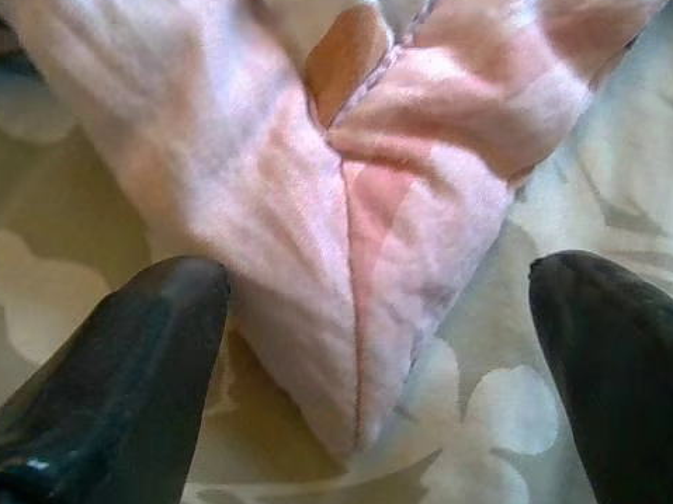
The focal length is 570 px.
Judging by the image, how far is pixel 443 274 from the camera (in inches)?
4.07

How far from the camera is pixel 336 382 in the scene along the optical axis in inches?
3.90

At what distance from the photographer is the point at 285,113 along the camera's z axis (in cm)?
10.2

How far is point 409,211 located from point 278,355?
0.036 meters

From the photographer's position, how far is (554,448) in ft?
0.373

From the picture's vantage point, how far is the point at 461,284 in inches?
4.25

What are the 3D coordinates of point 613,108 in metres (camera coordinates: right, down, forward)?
(0.067, -0.035, 0.134)

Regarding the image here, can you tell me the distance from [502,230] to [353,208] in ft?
0.129

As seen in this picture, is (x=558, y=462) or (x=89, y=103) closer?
(x=89, y=103)

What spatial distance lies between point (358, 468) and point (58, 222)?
0.081 m

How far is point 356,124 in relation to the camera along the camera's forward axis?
104mm

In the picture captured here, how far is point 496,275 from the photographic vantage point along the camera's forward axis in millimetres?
121

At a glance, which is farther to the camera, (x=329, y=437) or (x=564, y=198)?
(x=564, y=198)

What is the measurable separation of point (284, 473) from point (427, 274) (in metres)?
0.049

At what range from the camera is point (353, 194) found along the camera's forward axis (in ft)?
0.340

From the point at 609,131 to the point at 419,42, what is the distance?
5.8 cm

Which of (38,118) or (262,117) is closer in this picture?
(262,117)

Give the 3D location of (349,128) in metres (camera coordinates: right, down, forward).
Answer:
(0.002, -0.023, 0.104)

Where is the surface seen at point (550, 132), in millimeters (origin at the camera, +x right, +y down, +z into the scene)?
(42, -24, 111)

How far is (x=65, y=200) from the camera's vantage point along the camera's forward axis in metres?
0.122

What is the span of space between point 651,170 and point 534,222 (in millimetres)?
34
